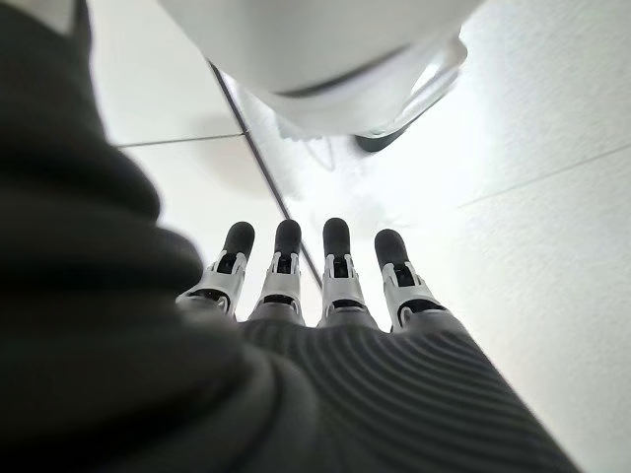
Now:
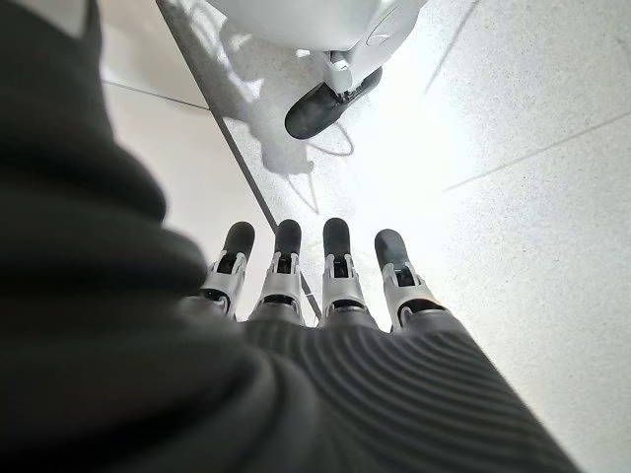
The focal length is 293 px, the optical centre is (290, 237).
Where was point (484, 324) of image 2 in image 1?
[487, 328]
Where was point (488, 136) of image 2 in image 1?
[502, 159]
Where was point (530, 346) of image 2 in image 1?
[529, 349]
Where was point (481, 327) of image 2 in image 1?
[484, 331]
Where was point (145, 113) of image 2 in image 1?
[193, 161]
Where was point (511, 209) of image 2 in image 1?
[520, 227]
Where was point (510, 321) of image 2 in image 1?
[511, 327]
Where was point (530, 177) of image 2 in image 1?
[541, 198]
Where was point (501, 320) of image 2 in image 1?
[503, 326]
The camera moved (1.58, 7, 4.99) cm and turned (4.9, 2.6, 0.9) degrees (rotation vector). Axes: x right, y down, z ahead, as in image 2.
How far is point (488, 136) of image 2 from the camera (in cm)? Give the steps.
Match in image 1: (502, 159)
Lens distortion: small
Without the rotation = (502, 159) rotated by (-4.9, -2.6, -0.9) degrees = (478, 184)
Disparity in y = 184 - 136 = 48 px
Pixels from centre = 184 - 237 = -53 px
Depth = (focal length * move down - pixels from centre * move ahead) / disparity = (293 * 7 - (-53) * 4.99) / 48 = (2051 - (-264.47)) / 48 = 2315.47 / 48 = 48.2 cm
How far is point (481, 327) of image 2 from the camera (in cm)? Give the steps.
Match in image 1: (484, 331)
Lens distortion: small
Without the rotation = (484, 331) rotated by (-4.9, -2.6, -0.9) degrees = (473, 353)
Disparity in y = 353 - 327 = 26 px
Pixels from centre = 353 - 237 = 116 px
Depth = (focal length * move down - pixels from centre * move ahead) / disparity = (293 * 7 - 116 * 4.99) / 26 = (2051 - 578.84) / 26 = 1472.16 / 26 = 56.6 cm
